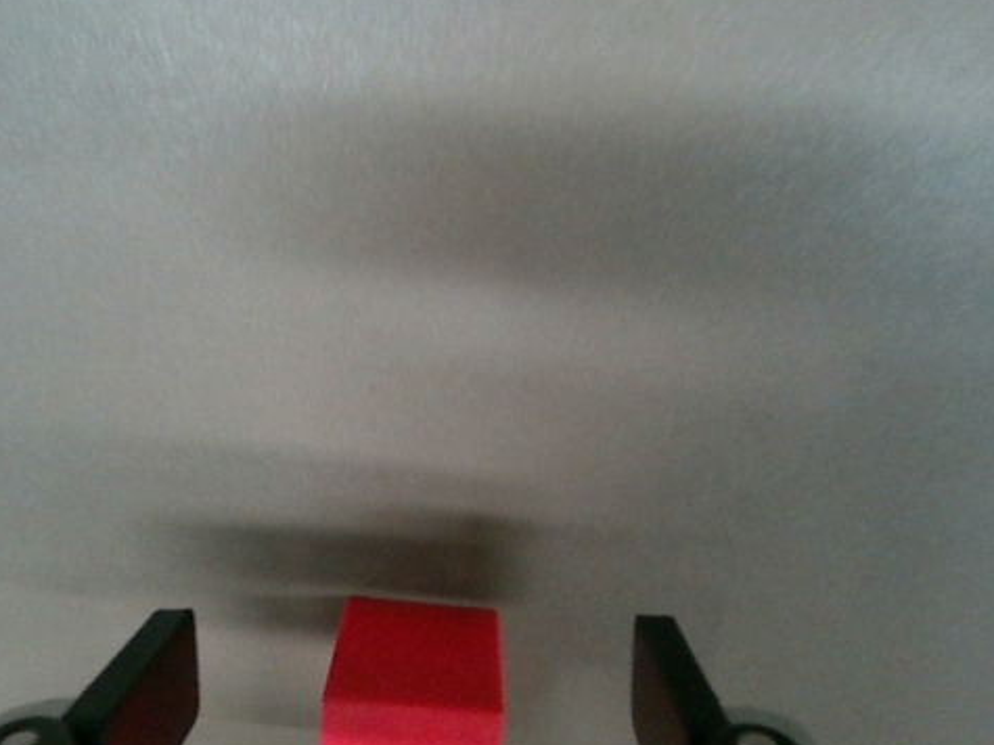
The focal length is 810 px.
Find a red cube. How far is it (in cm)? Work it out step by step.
Location: (413, 725)
Edges: (320, 717), (504, 731)
Apparent span = sqrt((504 - 320)**2 + (731 - 717)**2) = 185 px
Physical span ~ 3.3 cm
Distance from the camera = focal length * physical span / apparent span = 810 * 3.3 / 185 = 14.4 cm
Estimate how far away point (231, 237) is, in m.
0.155
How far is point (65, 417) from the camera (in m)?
0.166
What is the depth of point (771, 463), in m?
0.165
